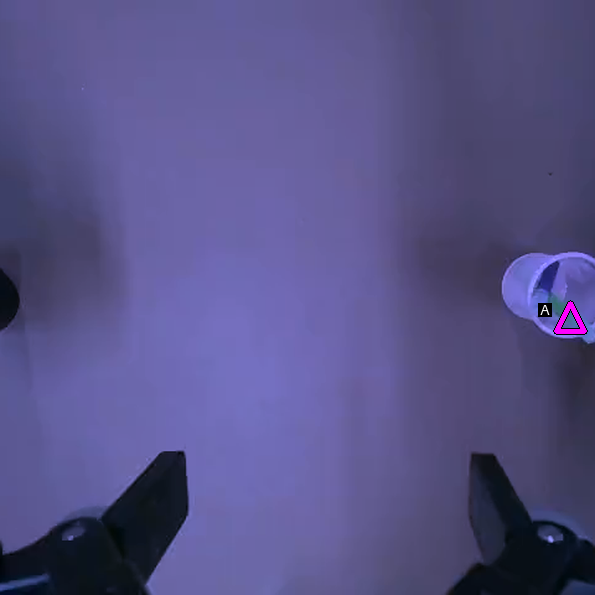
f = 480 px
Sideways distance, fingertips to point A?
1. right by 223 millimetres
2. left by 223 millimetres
1

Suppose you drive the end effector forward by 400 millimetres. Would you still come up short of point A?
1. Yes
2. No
2

